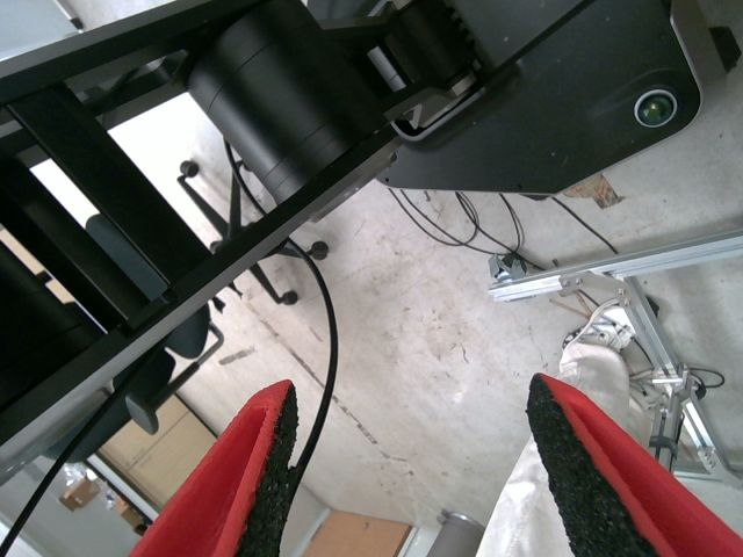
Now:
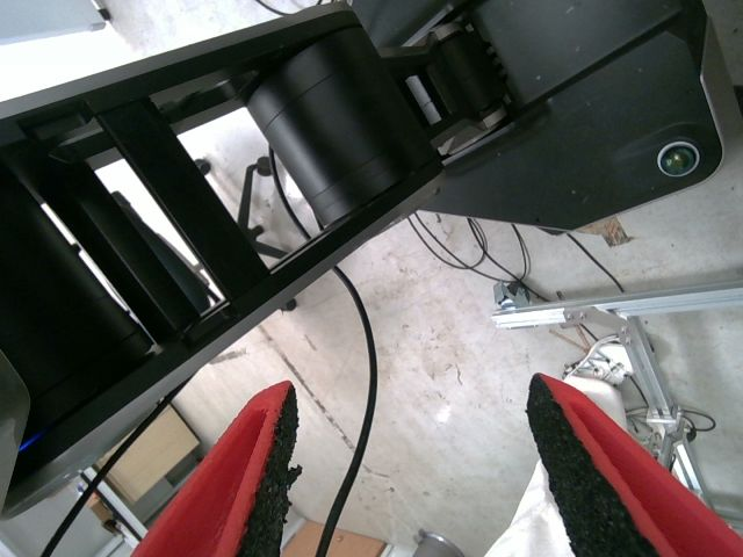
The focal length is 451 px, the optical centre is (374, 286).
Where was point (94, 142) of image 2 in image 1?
[19, 139]
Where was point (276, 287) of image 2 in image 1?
[220, 267]
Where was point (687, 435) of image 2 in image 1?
[696, 393]
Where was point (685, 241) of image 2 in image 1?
[677, 196]
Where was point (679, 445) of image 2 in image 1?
[688, 403]
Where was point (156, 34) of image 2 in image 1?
hidden
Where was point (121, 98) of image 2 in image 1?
[31, 84]
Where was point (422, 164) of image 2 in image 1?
[372, 131]
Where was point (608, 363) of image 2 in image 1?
[614, 327]
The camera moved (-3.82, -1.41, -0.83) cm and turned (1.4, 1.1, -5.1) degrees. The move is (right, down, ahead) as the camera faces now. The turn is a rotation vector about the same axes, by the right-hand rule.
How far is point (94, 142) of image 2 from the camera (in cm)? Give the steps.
Match in image 1: (19, 139)
Lens distortion: small
With the camera's turn undone = (19, 139) rotated by (-1.4, -1.1, 5.1) degrees = (22, 118)
Shift in x = 22 - 94 = -72 px
Pixels from centre = 22 - 374 = -352 px
Depth = (focal length * move right - pixels from centre * move ahead) / shift = (451 * (-3.82) - (-352) * (-0.83)) / (-72) = (-1722.82 - 292.16) / (-72) = -2014.98 / (-72) = 28.0 cm
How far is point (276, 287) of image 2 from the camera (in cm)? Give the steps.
Match in image 1: (220, 267)
Lens distortion: small
With the camera's turn undone = (220, 267) rotated by (-1.4, -1.1, 5.1) degrees = (212, 264)
Shift in x = 212 - 276 = -64 px
Pixels from centre = 212 - 374 = -162 px
Depth = (focal length * move right - pixels from centre * move ahead) / shift = (451 * (-3.82) - (-162) * (-0.83)) / (-64) = (-1722.82 - 134.46) / (-64) = -1857.28 / (-64) = 29.0 cm
